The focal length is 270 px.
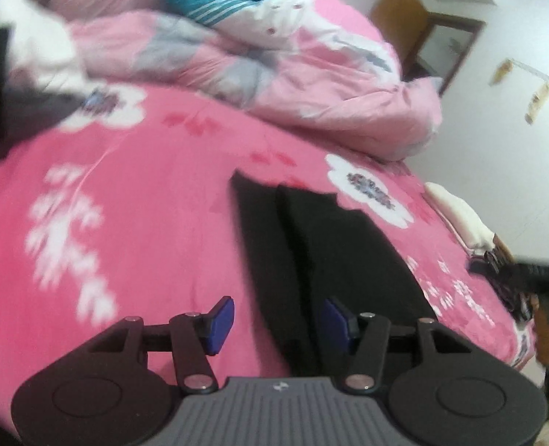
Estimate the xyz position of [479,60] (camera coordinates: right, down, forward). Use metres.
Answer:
(1.656, -1.369, 1.458)

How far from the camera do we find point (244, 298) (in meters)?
0.215

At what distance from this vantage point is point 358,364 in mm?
64

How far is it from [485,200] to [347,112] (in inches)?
56.67

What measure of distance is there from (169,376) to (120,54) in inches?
23.62

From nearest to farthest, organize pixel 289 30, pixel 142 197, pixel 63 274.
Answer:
pixel 63 274 < pixel 142 197 < pixel 289 30

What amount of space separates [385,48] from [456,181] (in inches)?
51.43

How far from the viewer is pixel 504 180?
1.278 meters

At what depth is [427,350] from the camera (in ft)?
0.217

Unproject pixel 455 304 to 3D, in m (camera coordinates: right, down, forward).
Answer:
(0.303, 0.133, 0.372)

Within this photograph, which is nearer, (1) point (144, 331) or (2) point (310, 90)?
(1) point (144, 331)

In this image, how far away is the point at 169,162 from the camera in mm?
325

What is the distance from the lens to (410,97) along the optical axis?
0.662m

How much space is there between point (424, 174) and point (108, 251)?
7.351 ft

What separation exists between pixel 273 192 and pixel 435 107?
3.035ft

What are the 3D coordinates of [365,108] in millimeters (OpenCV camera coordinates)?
(229, -294, 628)

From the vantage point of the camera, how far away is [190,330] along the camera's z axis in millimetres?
85

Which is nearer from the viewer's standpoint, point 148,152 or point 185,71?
point 148,152

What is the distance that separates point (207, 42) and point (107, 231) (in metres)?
0.661

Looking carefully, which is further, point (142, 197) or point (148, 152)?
point (148, 152)

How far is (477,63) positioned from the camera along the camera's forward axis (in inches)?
58.37

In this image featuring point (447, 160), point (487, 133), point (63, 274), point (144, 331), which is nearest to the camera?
point (144, 331)

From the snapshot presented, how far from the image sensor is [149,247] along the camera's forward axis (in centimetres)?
21.0
